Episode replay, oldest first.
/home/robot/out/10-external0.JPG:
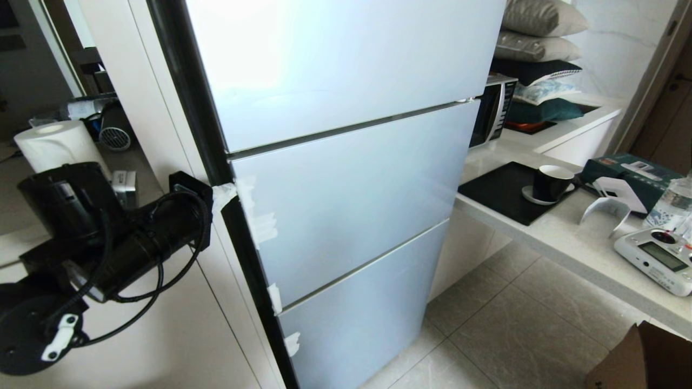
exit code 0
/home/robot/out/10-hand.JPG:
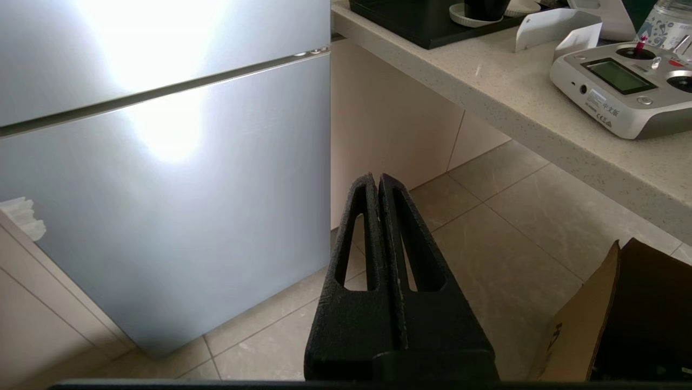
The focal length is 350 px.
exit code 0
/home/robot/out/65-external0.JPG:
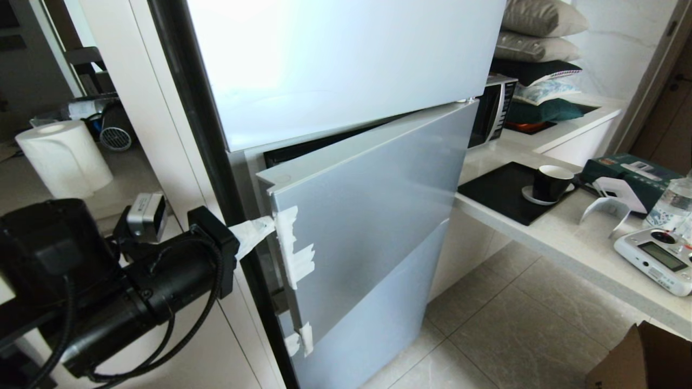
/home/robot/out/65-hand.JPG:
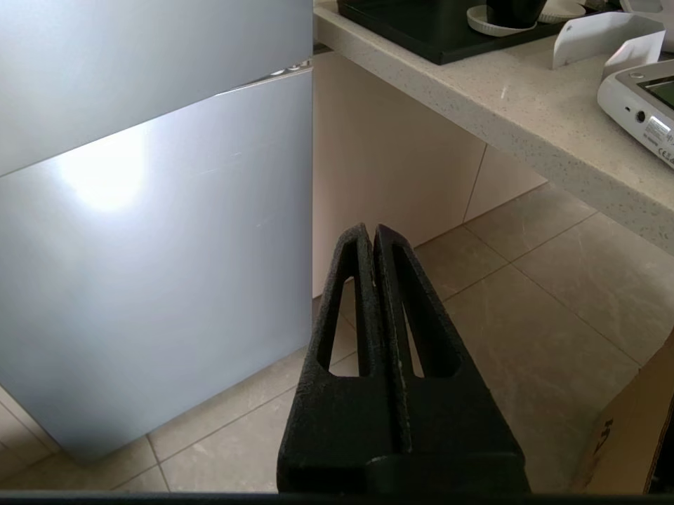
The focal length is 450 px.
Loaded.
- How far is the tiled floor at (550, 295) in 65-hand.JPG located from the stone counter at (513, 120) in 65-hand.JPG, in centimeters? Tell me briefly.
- It comes to 104.8 cm.
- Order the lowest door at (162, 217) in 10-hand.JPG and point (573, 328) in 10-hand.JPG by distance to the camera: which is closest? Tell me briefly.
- The lowest door at (162, 217) in 10-hand.JPG is closer to the camera.
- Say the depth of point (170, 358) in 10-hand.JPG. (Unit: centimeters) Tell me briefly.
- Around 105.4 cm.
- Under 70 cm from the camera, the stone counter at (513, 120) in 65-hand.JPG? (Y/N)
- Y
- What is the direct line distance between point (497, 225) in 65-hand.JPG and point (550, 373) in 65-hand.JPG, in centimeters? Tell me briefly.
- It comes to 56.2 cm.
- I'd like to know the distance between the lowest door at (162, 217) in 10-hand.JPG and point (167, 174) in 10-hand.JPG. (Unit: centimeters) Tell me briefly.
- Roughly 10.6 cm in a straight line.
